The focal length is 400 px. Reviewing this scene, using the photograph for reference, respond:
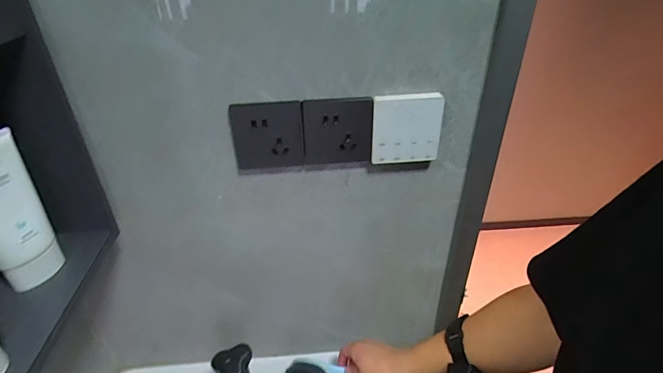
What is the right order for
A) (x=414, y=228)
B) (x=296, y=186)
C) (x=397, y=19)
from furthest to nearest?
(x=414, y=228) → (x=296, y=186) → (x=397, y=19)

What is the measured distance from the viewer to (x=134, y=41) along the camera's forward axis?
1.353 feet

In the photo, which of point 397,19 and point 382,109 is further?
point 382,109

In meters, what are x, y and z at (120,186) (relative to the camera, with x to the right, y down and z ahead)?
(-0.267, 0.000, 0.499)

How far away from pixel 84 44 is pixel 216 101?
0.140m

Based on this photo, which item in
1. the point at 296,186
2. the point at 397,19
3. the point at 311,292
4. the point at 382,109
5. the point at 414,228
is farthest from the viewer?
the point at 311,292

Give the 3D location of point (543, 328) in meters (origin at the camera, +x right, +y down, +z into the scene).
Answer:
(0.233, 0.156, 0.434)

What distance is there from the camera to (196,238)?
0.570 metres

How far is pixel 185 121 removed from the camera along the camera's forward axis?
46.7 centimetres

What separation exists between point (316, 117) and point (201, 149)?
148mm

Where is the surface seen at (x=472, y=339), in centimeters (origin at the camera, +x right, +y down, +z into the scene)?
(17.6, 19.1, 49.1)

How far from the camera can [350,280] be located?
655mm

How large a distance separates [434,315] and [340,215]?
27.0 cm

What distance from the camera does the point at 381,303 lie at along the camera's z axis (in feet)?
2.231

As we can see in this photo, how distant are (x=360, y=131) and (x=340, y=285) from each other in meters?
0.290

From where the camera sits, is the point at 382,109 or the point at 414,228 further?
the point at 414,228

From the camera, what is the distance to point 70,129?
1.401ft

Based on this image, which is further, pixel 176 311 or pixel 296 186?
pixel 176 311

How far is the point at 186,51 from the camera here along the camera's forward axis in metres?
0.430

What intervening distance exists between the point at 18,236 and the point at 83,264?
9.2cm

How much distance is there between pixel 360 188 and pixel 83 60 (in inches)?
14.07

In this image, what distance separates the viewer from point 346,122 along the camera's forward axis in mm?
482

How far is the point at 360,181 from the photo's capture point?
54.2 cm
